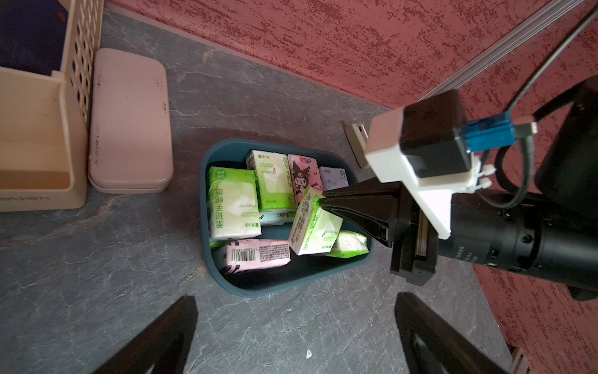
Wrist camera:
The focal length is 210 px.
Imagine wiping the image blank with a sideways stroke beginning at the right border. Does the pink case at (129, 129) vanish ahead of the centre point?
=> no
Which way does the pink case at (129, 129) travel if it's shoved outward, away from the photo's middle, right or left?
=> left
